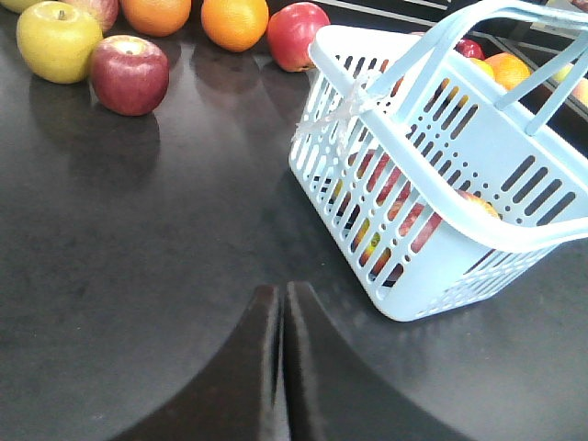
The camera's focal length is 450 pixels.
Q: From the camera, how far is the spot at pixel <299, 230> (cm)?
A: 45 cm.
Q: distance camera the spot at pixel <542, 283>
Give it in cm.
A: 52 cm.
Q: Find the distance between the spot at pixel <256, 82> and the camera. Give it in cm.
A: 64 cm.
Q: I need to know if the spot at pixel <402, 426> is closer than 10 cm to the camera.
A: Yes.
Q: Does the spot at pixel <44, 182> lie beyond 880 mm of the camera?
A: No.
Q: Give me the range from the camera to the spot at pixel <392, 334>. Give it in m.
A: 0.40 m.
